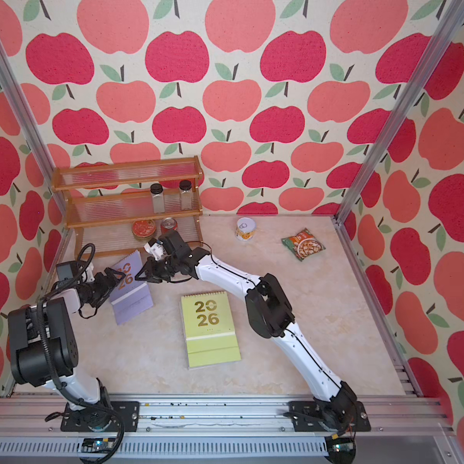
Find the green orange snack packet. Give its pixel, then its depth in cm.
(302, 245), 109.3 cm
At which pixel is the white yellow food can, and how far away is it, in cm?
(245, 226), 111.3 cm
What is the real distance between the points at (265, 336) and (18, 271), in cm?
77.2
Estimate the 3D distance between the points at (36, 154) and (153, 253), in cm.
55.5
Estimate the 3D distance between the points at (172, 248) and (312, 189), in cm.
68.0
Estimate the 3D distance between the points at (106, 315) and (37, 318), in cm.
43.3
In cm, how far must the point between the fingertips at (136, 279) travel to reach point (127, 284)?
4.0
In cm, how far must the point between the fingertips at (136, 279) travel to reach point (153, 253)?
11.0
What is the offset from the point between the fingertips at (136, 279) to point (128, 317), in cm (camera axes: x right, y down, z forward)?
-2.1, 12.1, -1.6
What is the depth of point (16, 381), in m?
0.46
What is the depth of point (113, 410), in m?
0.76
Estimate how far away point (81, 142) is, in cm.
100.9
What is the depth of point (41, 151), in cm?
99.6
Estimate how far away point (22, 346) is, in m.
0.47
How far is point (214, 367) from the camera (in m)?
0.83
